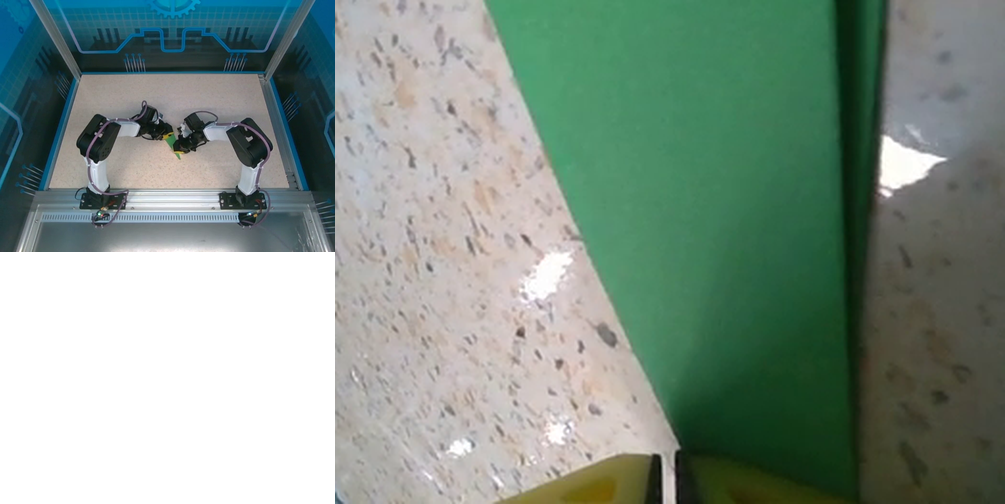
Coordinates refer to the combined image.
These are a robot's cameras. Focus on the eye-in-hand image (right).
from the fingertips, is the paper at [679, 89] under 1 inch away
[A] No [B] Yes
A

